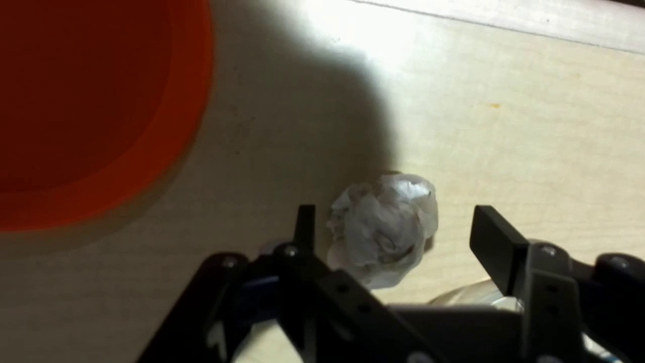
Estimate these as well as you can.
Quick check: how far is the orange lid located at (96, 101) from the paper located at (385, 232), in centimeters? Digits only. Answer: 13.3
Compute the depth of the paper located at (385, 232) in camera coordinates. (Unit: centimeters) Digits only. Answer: 16.6
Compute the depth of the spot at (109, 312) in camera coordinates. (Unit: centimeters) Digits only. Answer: 18.0
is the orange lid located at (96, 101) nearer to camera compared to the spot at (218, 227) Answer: yep
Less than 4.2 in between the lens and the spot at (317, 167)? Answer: nope
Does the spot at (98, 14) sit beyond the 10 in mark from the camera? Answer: nope
